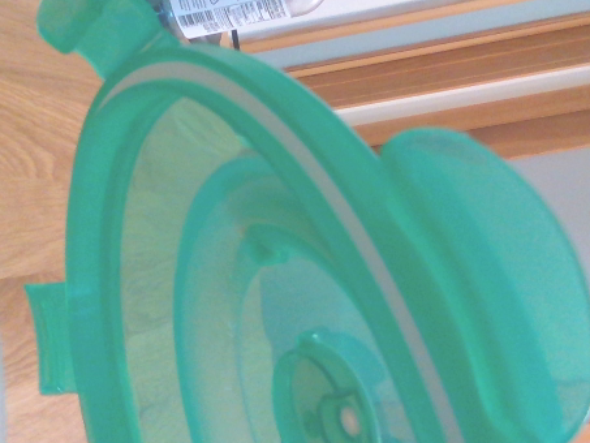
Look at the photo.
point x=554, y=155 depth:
196 centimetres
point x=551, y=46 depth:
178 centimetres
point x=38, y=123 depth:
44 centimetres
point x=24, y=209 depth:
41 centimetres
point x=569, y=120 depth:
191 centimetres
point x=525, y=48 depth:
179 centimetres
